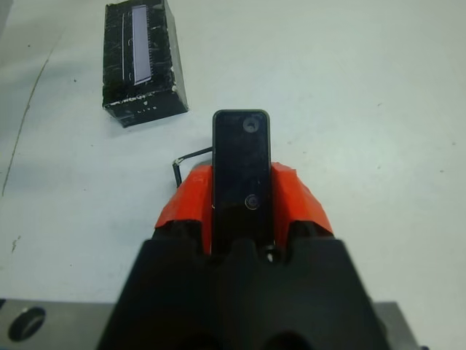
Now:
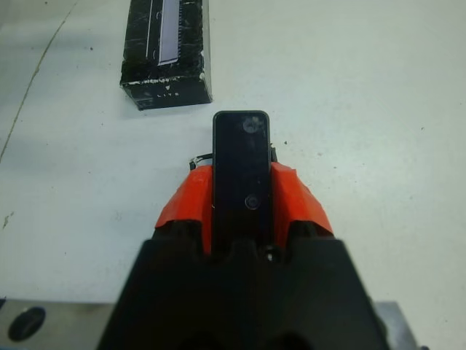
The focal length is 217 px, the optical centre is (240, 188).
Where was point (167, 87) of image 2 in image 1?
[145, 103]
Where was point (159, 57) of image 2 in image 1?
[134, 77]
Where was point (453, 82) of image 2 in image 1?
[403, 59]
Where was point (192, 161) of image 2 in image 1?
[174, 162]
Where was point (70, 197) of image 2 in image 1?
[70, 214]
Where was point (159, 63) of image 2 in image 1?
[135, 82]
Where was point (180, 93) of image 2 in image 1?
[157, 107]
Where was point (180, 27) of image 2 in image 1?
[150, 49]
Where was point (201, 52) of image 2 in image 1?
[171, 68]
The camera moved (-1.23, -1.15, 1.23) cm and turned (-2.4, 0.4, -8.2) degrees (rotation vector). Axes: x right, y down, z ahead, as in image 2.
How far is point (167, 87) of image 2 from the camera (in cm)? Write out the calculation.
Same point in image 1: (145, 103)
Lens distortion: small
Corrected for the turn = (145, 103) rotated by (2.4, -0.4, 8.2) degrees = (155, 79)
Shift in x = 155 - 167 = -12 px
Pixels from centre = 155 - 240 = -85 px
Depth = (focal length × move right - pixels from centre × move ahead) / shift = (217 × (-1.23) - (-85) × 1.23) / (-12) = (-266.91 - (-104.55)) / (-12) = -162.36 / (-12) = 13.5 cm
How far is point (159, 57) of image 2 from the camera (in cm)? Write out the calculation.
Same point in image 1: (134, 77)
Lens distortion: small
Corrected for the turn = (134, 77) rotated by (2.4, -0.4, 8.2) degrees = (148, 50)
Shift in x = 148 - 159 = -11 px
Pixels from centre = 148 - 240 = -92 px
Depth = (focal length × move right - pixels from centre × move ahead) / shift = (217 × (-1.23) - (-92) × 1.23) / (-11) = (-266.91 - (-113.16)) / (-11) = -153.75 / (-11) = 14.0 cm
